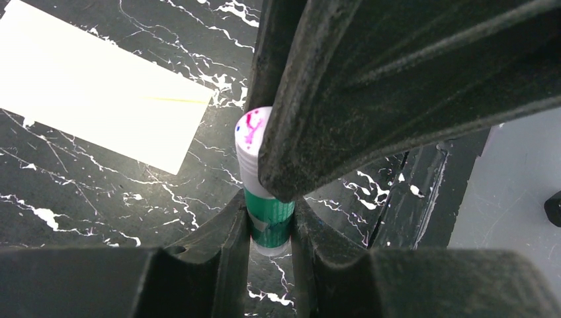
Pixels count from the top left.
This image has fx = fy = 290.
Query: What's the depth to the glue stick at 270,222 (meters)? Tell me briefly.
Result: Depth: 0.112 meters.
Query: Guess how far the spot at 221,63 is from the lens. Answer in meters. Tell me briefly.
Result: 0.357 meters from the camera.
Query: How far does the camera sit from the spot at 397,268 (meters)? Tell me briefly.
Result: It's roughly 0.032 meters from the lens.
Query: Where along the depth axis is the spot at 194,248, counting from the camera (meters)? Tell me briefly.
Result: 0.076 meters, roughly.
